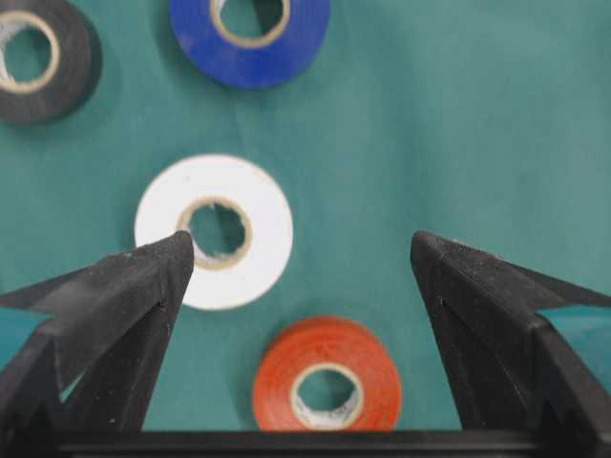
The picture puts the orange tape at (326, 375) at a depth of 32.4 centimetres.
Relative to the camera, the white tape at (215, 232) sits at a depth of 31.7 centimetres.
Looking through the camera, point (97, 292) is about 11.2 centimetres away.
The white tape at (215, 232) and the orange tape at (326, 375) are 9.7 centimetres apart.
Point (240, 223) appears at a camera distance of 31.7 centimetres.
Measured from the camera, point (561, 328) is 9.5 centimetres away.
